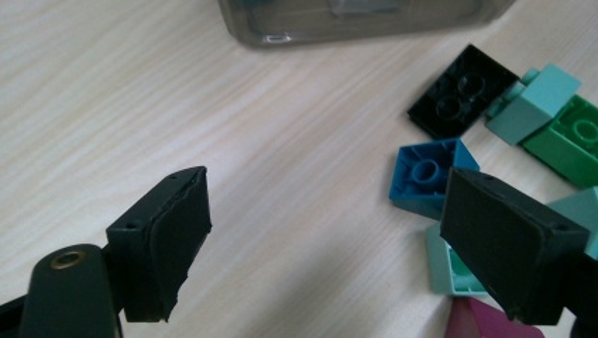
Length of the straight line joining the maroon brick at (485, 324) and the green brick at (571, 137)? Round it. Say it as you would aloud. eleven centimetres
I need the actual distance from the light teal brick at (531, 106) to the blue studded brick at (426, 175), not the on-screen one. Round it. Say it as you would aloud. six centimetres
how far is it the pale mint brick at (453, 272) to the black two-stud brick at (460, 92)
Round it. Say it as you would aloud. ten centimetres
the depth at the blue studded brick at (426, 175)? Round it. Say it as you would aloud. sixteen centimetres
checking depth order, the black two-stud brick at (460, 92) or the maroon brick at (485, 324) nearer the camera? the maroon brick
